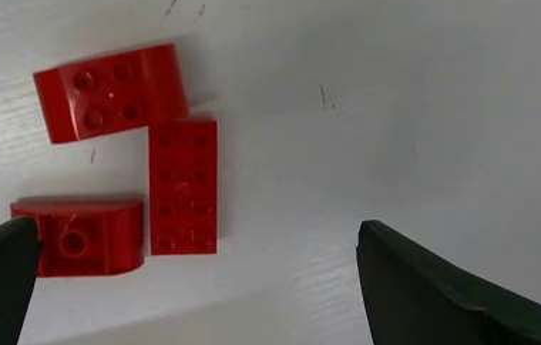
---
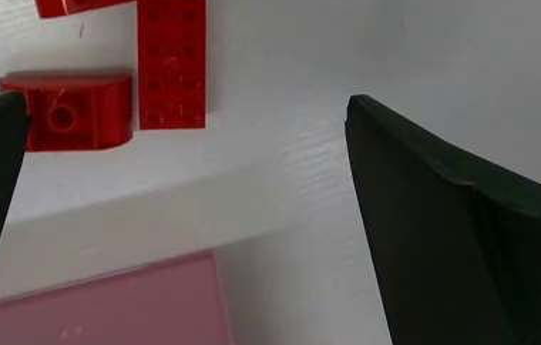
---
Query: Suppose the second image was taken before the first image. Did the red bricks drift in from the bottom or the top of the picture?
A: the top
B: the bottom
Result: A: the top
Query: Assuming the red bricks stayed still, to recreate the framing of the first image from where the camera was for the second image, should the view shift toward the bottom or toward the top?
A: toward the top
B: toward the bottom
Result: A: toward the top
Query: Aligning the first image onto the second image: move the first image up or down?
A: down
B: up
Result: B: up
